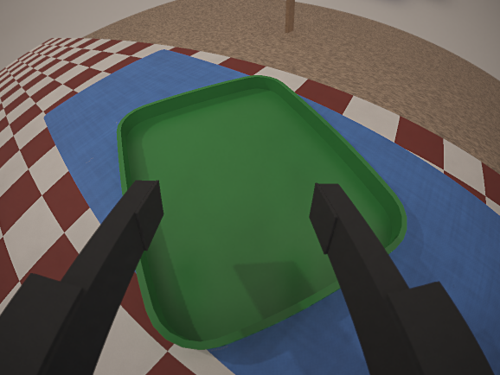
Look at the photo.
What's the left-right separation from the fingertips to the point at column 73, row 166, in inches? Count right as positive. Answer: -6.1
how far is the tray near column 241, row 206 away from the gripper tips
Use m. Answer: 0.045
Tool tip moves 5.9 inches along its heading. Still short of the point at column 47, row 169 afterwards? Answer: Nope
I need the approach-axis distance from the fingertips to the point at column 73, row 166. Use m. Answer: 0.080
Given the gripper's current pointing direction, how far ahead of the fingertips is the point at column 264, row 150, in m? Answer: 0.082
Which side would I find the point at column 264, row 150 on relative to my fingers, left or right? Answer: right
